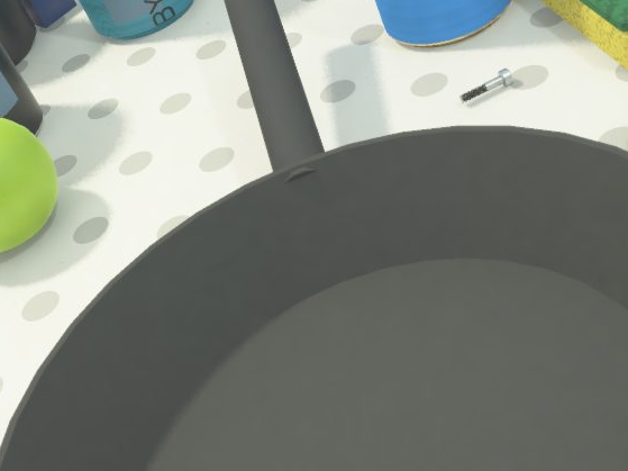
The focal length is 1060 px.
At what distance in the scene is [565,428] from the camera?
321 mm

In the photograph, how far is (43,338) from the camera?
1.475 feet

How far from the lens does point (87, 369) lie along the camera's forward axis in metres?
0.37

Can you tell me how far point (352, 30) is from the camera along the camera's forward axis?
0.55 metres

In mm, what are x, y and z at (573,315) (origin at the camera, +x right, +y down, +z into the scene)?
(87, 27, 353)

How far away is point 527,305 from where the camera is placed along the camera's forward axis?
14.33 inches

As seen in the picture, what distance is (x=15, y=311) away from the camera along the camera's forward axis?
18.53 inches

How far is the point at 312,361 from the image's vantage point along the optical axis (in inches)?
14.95

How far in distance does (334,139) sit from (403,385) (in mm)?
159

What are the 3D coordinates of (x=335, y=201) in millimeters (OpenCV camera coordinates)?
(8, -13, 400)

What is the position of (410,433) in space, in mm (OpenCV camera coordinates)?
(31, 64, 341)

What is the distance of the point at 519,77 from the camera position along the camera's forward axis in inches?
18.52

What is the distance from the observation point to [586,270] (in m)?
0.36
